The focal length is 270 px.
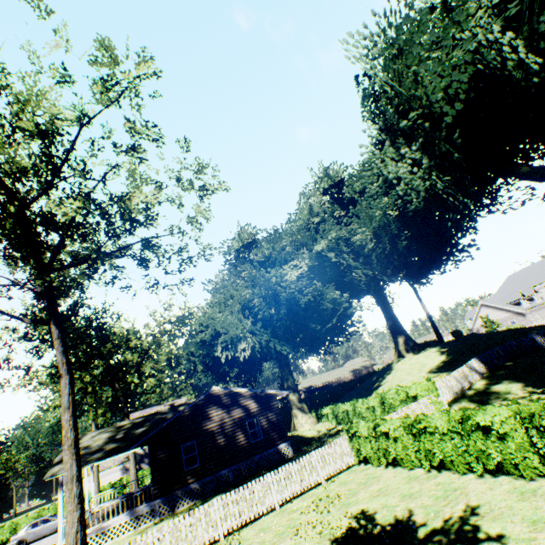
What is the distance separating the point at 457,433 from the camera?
923 centimetres

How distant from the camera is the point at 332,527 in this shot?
28.9 feet

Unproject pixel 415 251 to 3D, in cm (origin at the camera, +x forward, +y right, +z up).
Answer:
(3238, 1695, 248)

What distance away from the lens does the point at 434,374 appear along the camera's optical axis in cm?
2592

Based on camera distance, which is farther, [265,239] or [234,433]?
[265,239]

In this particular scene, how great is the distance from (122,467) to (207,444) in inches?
1580

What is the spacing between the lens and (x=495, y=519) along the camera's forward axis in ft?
21.5

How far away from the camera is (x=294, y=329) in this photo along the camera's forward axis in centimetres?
3234

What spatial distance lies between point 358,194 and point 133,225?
100.0 ft

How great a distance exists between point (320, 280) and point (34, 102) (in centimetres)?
2573

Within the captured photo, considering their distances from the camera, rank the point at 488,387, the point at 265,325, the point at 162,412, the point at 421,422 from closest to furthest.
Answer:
1. the point at 421,422
2. the point at 488,387
3. the point at 162,412
4. the point at 265,325

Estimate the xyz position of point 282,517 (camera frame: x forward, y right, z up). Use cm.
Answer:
(1103, 40, -991)

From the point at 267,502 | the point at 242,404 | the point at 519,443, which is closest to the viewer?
the point at 519,443

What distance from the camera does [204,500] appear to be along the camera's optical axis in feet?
59.2

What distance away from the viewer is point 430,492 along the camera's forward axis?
8.81 m

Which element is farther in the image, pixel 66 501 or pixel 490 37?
pixel 66 501

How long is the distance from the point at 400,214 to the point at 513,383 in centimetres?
1770

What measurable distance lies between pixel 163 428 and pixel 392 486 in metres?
16.0

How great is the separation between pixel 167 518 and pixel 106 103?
79.6 ft

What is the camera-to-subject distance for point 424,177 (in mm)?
16359

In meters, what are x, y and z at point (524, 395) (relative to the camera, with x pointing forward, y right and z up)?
(15.50, 14.31, -7.00)

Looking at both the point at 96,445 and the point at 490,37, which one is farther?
the point at 96,445

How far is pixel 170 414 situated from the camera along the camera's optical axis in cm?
2311
